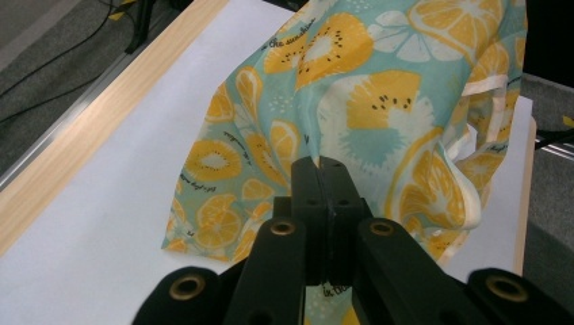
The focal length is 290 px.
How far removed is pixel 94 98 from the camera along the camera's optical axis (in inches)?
43.46

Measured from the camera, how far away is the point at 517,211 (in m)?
0.361

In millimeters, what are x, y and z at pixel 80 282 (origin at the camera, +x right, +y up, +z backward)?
(-209, -123, -296)

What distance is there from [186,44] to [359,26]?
39.0 cm

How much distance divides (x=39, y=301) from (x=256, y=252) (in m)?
0.345

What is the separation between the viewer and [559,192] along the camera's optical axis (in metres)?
1.096

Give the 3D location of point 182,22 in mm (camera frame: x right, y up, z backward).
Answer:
(-170, 229, -477)

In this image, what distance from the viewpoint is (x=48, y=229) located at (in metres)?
0.316

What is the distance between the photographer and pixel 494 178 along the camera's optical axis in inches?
14.87

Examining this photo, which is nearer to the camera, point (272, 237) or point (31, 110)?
point (272, 237)

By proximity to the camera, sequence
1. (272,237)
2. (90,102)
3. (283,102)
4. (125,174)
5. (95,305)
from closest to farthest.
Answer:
(272,237), (283,102), (95,305), (125,174), (90,102)

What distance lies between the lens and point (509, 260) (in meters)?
0.332

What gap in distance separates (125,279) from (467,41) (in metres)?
0.345

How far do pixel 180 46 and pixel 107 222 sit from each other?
10.92 inches

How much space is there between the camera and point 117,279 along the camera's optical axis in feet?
0.980

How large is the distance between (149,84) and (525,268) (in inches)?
23.51

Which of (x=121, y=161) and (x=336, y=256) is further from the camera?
(x=121, y=161)

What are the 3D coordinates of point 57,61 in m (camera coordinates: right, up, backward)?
(-0.947, 0.416, -1.203)

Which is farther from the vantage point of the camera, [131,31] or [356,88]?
[131,31]

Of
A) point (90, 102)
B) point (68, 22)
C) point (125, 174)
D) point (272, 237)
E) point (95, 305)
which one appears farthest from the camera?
point (68, 22)

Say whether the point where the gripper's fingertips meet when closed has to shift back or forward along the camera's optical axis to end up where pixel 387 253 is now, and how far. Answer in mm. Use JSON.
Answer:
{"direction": "back", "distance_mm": 49}

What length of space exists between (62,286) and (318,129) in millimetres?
323

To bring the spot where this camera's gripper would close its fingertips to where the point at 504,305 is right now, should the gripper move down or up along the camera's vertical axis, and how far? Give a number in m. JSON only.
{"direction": "down", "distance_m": 0.019}

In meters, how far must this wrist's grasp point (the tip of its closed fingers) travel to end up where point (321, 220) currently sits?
0.033

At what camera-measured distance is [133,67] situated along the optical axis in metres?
0.432

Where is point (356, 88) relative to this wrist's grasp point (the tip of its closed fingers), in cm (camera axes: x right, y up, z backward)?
(1.8, 3.7, -0.7)

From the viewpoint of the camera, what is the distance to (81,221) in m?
0.322
